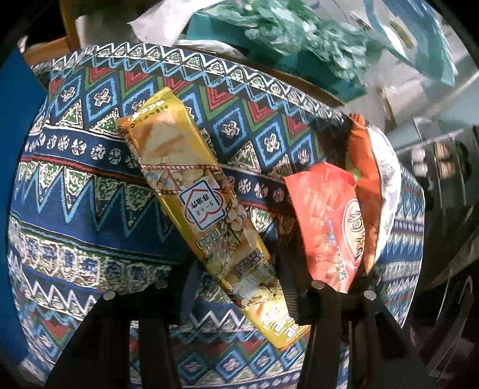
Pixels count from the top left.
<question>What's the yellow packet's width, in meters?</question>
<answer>About 0.037 meters.</answer>
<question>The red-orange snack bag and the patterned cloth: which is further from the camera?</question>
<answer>The red-orange snack bag.</answer>
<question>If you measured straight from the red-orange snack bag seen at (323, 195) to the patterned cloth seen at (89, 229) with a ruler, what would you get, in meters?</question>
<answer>About 0.165 meters.</answer>
